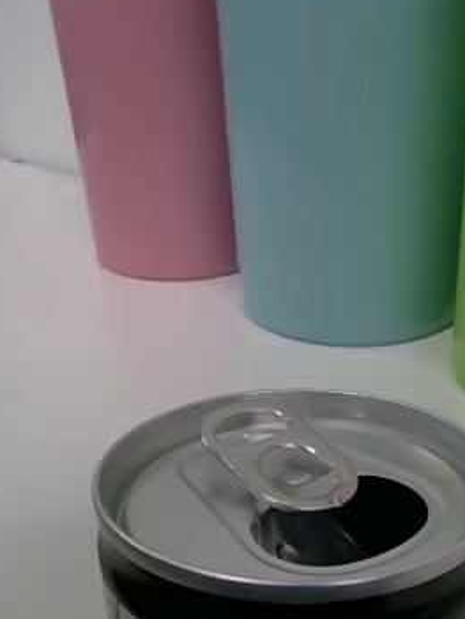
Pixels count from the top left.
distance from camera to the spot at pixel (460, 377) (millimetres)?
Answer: 362
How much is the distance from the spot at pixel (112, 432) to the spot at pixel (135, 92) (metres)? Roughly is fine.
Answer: 0.24
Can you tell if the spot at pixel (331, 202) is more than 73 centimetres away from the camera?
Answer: no
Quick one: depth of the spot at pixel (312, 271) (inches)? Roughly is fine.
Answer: 16
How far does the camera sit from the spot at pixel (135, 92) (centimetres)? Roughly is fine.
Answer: 48
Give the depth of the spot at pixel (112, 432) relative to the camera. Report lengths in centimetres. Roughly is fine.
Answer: 34
